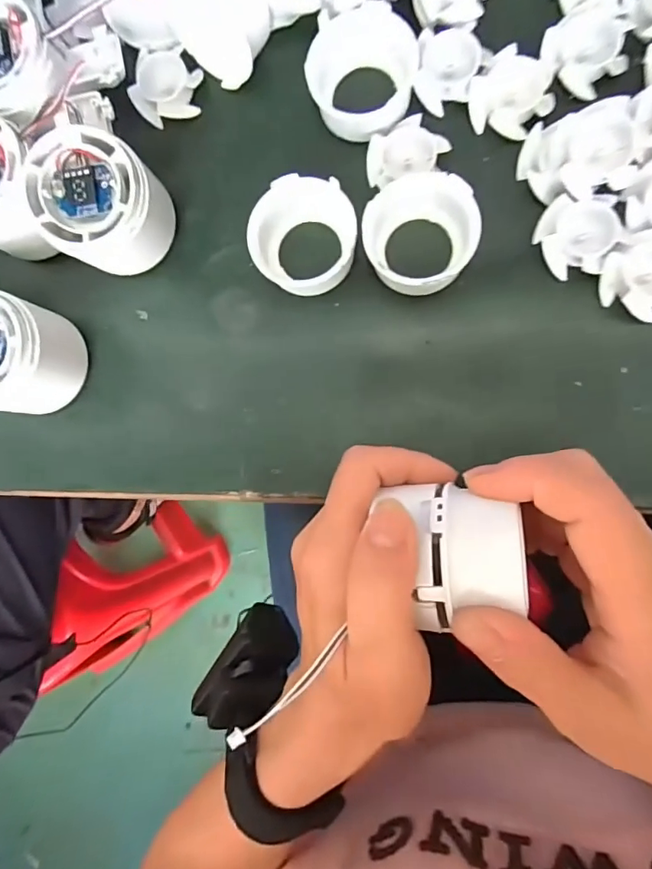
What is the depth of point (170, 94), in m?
0.271
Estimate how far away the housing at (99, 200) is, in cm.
24.9
